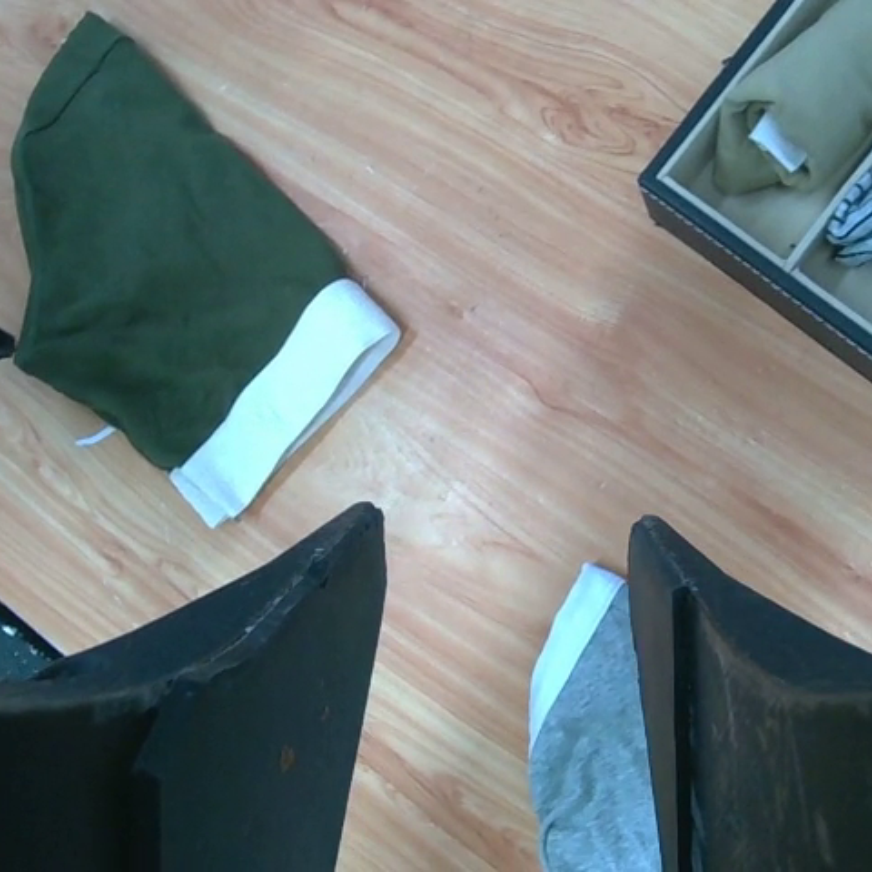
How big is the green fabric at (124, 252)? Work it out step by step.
Real size ≈ 15.4 cm
Opposite edges: (26, 370), (222, 136)
Apparent size = √((222 - 26)² + (370 - 136)²) = 305 px
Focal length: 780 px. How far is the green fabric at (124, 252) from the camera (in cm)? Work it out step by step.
Depth = focal length × real size / apparent size = 780 × 15.4 / 305 = 39.4 cm
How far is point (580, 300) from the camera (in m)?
0.346
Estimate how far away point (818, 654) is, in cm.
7.6
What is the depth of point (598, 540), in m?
0.341
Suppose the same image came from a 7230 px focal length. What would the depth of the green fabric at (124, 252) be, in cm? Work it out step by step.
Depth = focal length × real size / apparent size = 7230 × 15.4 / 305 = 365.1 cm
